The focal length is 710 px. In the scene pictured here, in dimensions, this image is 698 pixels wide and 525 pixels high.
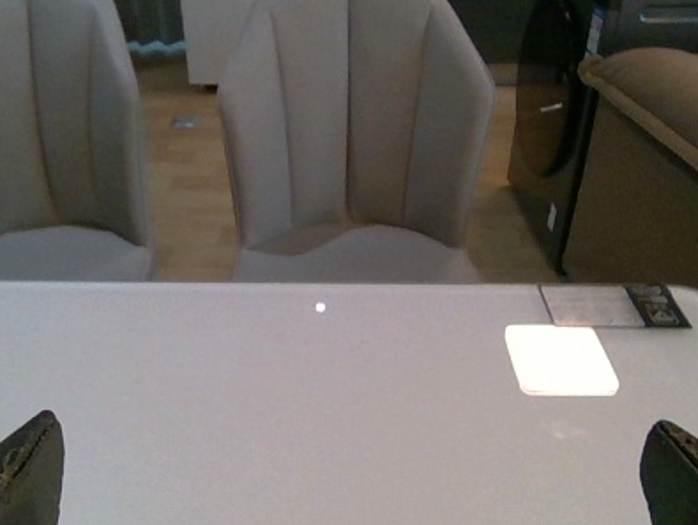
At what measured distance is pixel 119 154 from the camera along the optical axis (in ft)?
3.933

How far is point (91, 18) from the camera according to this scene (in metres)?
1.117

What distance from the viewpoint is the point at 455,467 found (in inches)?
22.38

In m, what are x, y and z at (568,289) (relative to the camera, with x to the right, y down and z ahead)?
(0.238, 0.029, 0.788)

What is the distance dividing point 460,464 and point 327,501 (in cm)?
11.5

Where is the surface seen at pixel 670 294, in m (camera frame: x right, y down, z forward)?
(0.345, 0.035, 0.783)

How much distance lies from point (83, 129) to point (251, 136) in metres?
0.302

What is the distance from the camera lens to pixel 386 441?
1.944 ft

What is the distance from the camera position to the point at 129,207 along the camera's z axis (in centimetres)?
125.2

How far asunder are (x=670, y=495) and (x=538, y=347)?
24.60 inches

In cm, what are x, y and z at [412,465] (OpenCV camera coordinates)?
(5.1, 16.4, 56.8)

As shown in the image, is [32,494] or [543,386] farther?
[543,386]

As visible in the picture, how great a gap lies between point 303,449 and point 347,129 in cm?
77.9

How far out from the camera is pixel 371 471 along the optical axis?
0.562 m

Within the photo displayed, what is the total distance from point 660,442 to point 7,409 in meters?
0.625

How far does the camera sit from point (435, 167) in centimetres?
123.0

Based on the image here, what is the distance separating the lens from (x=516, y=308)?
76.1cm

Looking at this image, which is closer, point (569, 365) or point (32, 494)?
point (32, 494)

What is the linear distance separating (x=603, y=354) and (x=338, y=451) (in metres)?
0.289

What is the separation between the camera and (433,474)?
1.843 ft
